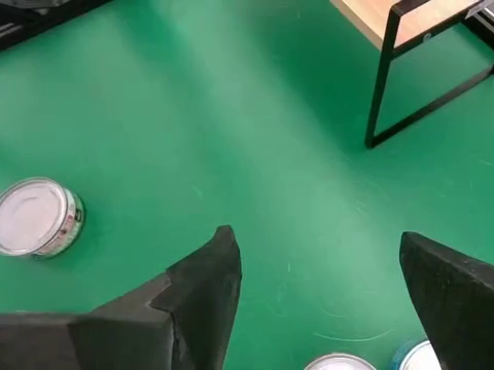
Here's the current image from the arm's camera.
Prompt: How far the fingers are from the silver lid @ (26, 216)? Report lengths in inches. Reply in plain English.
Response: The distance from the fingertips to the silver lid @ (26, 216) is 14.8 in.

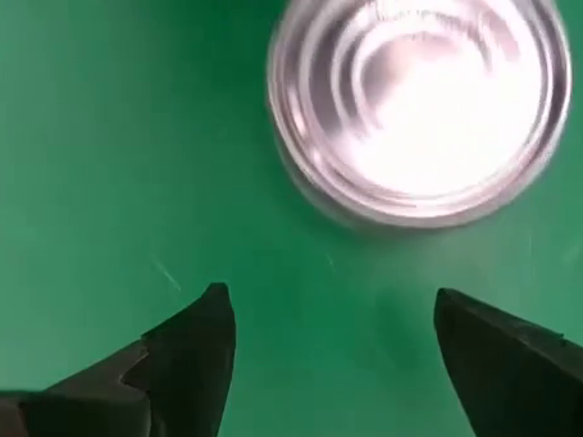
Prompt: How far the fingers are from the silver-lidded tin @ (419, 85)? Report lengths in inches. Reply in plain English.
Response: The distance from the fingertips to the silver-lidded tin is 3.0 in.

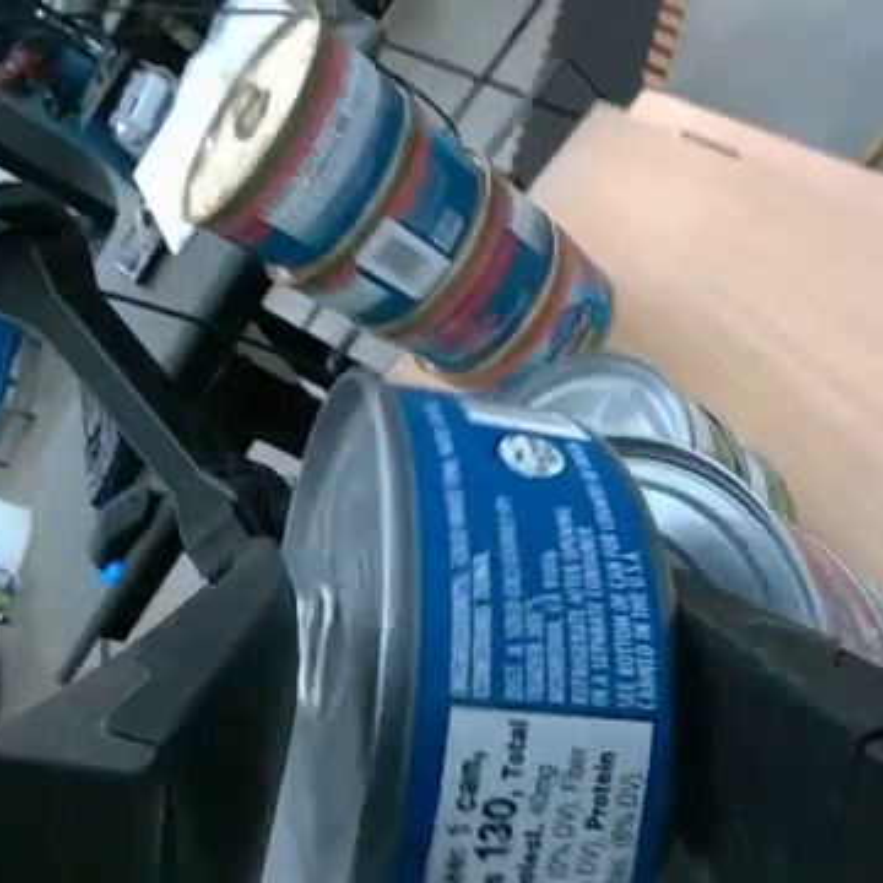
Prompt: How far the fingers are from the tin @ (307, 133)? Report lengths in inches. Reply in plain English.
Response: The distance from the fingertips to the tin @ (307, 133) is 7.6 in.

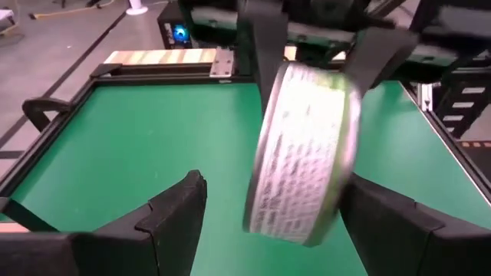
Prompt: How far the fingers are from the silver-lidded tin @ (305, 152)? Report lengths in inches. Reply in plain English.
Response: The distance from the fingertips to the silver-lidded tin is 1.1 in.

